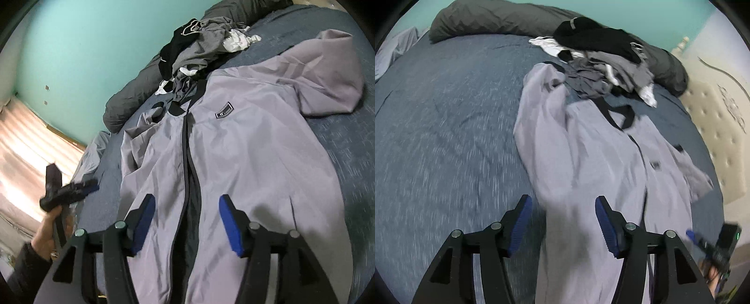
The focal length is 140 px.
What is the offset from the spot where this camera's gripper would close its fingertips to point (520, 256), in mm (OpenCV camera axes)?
(-61, 100, 39)

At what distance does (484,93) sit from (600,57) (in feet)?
1.268

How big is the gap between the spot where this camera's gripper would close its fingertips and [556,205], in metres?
0.065

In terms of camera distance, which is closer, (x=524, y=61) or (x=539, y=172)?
(x=539, y=172)

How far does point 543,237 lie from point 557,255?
0.119 feet

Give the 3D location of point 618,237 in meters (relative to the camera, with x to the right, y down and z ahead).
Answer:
(0.031, 0.042, 0.070)

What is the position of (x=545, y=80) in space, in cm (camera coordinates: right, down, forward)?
(-3.7, -17.3, 27.5)

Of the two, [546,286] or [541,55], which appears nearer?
[546,286]

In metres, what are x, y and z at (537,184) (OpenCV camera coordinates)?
(-0.035, 0.030, 0.194)

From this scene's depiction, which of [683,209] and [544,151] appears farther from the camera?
[683,209]

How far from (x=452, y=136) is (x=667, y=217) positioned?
0.494 m

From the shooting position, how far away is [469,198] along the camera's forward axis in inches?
6.91

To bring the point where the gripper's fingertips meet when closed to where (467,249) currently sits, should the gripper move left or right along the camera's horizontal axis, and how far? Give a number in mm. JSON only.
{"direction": "left", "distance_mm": 53}

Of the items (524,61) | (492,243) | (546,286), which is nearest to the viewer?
(492,243)

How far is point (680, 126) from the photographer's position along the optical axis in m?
0.562

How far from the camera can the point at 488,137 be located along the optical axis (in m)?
0.226

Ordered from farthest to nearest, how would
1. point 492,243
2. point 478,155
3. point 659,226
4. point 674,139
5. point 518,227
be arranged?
point 674,139
point 659,226
point 478,155
point 518,227
point 492,243

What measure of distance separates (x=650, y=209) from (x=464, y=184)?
359mm

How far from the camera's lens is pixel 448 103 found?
0.225 metres

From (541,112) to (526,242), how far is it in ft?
0.655

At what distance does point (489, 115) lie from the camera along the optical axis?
0.807 feet

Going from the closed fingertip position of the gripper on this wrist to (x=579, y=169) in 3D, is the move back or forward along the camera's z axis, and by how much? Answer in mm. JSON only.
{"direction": "forward", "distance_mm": 111}

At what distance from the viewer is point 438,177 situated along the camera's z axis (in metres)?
0.166

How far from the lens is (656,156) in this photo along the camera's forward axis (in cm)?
34.4

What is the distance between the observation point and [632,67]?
40.6 cm

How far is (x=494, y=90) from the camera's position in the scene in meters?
0.278

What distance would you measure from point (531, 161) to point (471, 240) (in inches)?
5.80
